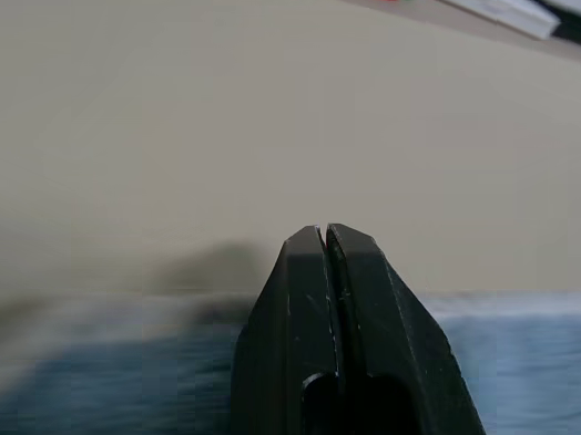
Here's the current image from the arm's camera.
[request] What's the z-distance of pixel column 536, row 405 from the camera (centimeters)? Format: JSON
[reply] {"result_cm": 9.8}
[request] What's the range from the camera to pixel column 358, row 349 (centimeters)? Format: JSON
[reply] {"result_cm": 6.2}
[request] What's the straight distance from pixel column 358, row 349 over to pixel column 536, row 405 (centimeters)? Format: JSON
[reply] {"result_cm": 6.2}
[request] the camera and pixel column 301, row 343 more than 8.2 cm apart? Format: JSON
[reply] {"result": false}
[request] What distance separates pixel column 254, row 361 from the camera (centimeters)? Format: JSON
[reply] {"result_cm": 6.2}
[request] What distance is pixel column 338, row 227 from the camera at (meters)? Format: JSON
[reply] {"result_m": 0.093}
